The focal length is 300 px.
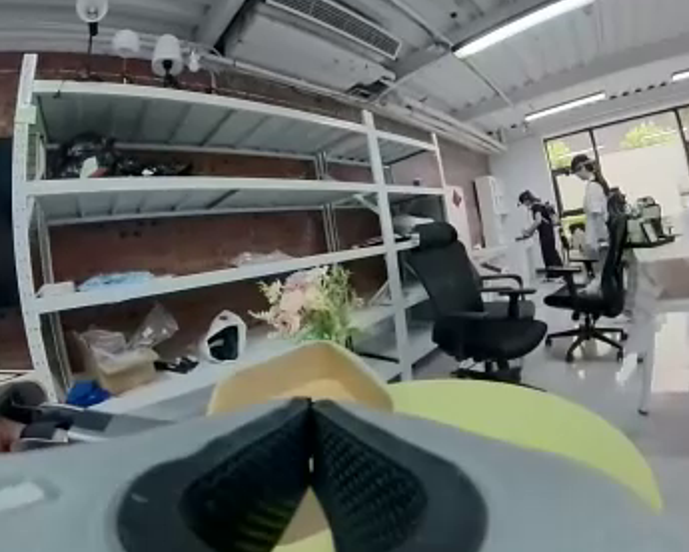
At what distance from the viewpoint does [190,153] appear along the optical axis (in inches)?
72.29

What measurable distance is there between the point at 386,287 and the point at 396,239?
47.2 cm

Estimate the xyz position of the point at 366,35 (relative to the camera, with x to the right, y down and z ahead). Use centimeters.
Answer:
(23.0, -193.6, 204.3)

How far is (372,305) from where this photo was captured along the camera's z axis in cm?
232.4

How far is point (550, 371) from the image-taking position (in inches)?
79.11

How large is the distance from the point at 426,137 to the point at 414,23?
206.4 centimetres

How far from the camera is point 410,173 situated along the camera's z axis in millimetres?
3556

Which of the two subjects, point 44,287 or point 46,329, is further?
point 46,329

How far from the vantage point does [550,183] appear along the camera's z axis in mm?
5376

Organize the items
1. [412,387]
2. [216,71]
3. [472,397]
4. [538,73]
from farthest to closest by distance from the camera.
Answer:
[538,73]
[216,71]
[412,387]
[472,397]

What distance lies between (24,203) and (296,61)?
2.253m

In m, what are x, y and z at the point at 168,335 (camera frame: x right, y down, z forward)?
(-0.777, 0.276, 1.208)

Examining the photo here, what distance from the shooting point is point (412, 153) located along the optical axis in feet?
9.402

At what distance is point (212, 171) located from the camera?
6.432 ft

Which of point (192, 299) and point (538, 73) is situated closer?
point (192, 299)

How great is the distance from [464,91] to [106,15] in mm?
4369

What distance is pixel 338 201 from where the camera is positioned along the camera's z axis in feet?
7.972

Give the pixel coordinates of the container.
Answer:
[286, 375]
